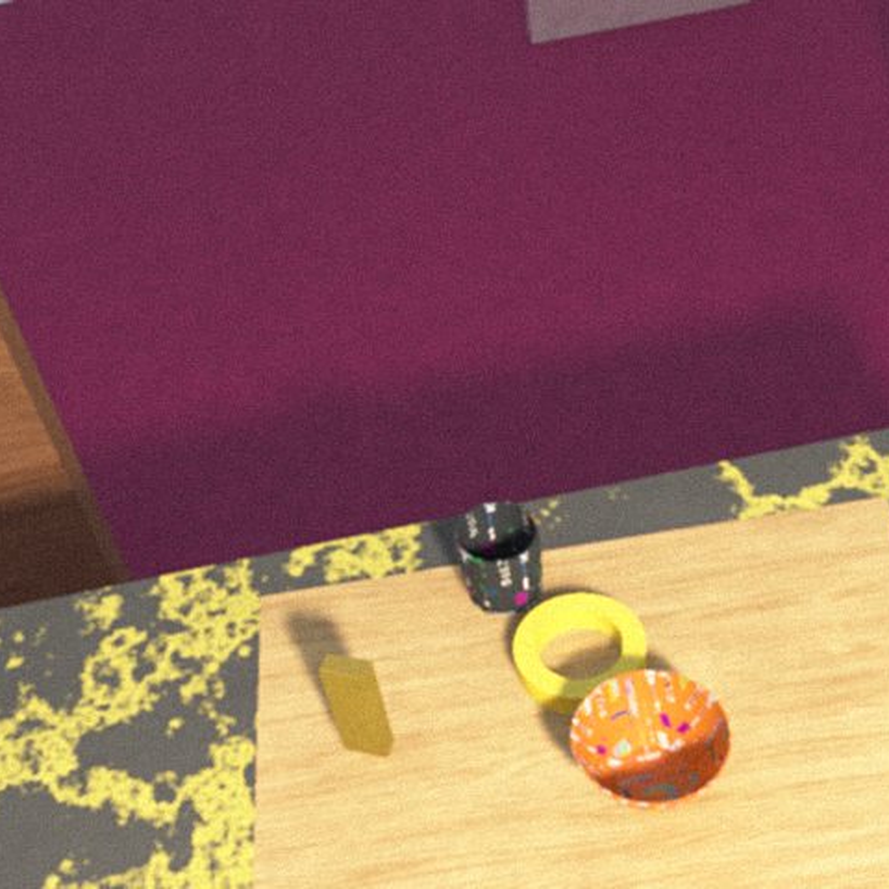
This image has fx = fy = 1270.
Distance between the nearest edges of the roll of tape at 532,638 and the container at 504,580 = 0.8 in
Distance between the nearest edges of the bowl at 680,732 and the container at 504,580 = 5.7 in
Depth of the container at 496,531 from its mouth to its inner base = 2.8 in
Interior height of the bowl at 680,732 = 2.3 in
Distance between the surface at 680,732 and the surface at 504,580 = 8.0 in
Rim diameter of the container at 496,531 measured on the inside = 2.8 in
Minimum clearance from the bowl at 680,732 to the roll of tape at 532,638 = 1.1 in
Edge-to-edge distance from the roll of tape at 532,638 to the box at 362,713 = 4.7 in
